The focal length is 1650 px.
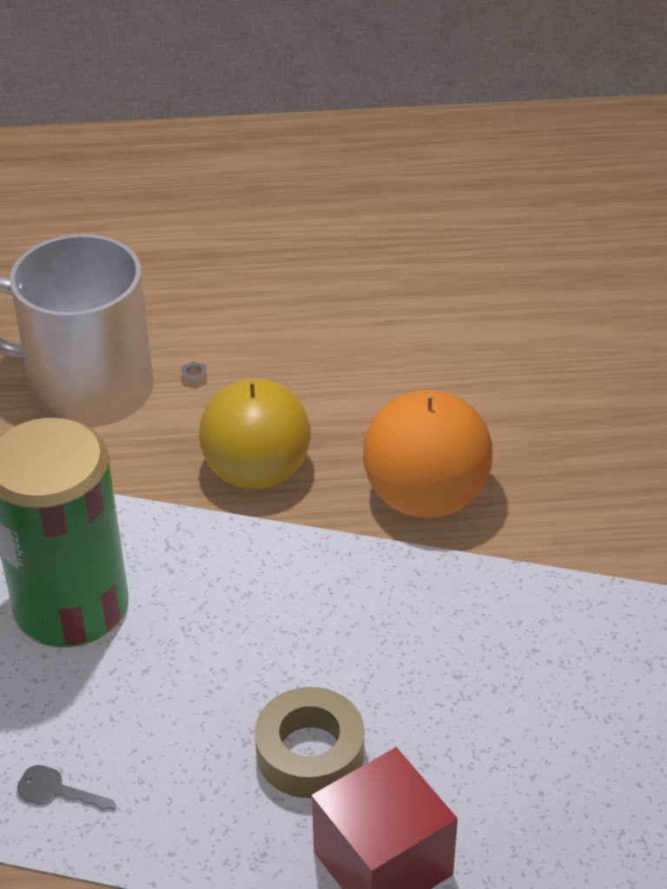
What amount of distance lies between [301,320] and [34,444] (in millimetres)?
309

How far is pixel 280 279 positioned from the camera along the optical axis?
116.7cm

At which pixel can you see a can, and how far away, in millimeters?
[60,533], 859 millimeters

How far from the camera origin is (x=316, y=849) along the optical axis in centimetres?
82.6

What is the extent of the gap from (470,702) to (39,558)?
0.802 feet

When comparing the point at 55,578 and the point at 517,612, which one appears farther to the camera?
the point at 517,612

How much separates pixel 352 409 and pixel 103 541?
24.1 centimetres

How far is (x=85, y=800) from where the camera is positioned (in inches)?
33.54

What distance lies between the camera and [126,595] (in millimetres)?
937

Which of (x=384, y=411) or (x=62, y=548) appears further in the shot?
(x=384, y=411)

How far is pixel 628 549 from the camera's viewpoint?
3.213 ft

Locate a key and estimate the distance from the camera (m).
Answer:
[54, 786], 0.857 m

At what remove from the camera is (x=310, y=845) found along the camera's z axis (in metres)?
0.83

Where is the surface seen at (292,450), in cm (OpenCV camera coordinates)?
(-2.5, 0.3, 98.6)

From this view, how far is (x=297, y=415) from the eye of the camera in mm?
990

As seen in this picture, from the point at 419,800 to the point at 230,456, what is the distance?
268mm

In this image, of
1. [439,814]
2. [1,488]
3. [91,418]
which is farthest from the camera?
[91,418]

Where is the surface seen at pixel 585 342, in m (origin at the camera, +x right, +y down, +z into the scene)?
(0.170, -0.069, 1.115)

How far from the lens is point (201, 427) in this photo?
99.7 centimetres
